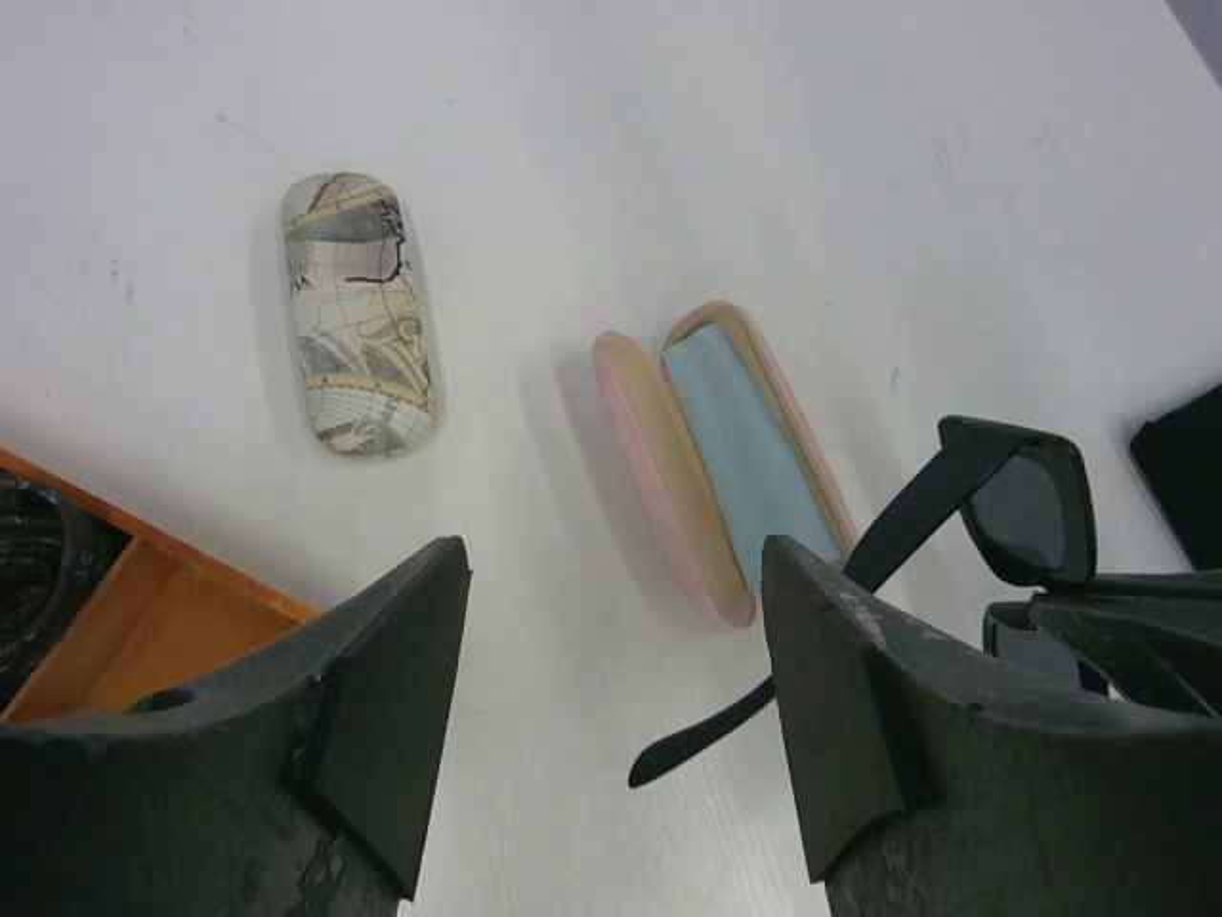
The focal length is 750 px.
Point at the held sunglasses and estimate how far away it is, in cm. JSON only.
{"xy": [1032, 507], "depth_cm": 22.4}
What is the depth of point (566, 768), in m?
0.34
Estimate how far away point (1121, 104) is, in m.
0.55
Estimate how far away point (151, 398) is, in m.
0.37
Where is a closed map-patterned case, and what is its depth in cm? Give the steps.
Pixel: (358, 312)
Opposite edges: (293, 323), (424, 306)
Apparent span = √((424 - 293)² + (323 - 306)²) = 132 px
Real span ≈ 6.2 cm
Distance = focal length · real span / apparent span = 750 · 6.2 / 132 = 35.2 cm
